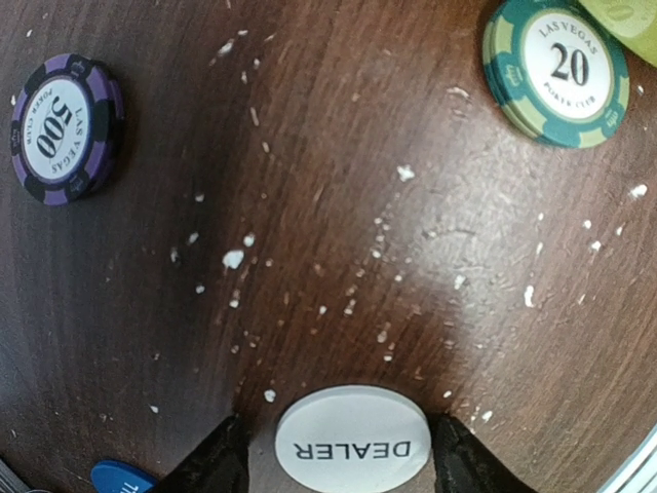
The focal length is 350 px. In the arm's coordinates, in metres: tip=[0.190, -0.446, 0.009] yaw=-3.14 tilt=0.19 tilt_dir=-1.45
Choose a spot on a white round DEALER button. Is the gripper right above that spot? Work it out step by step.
White round DEALER button: at (352, 439)
Spot straight below the gripper: (341, 436)
Offset right in the picture ≈ 0.004 m
Offset up in the picture ≈ 0.000 m
Picture right, in the arm's axes = (cos(yaw), sin(yaw)) = (cos(-3.14), sin(-3.14)) = (-1.000, -0.002)
Picture up, in the arm's axes = (-sin(yaw), cos(yaw)) = (0.002, -1.000)
Move = offset right · picture right + offset up · picture up = 0.004 · (-1.000, -0.002) + 0.000 · (0.002, -1.000) = (-0.004, 0.000) m
Target = tip + move = (0.190, -0.446) + (-0.004, 0.000) = (0.186, -0.446) m
Distance to move = √((-0.004)² + 0.000²) = 0.004 m
Lined up (within 0.02 m)? 0.004 < 0.02, so yes
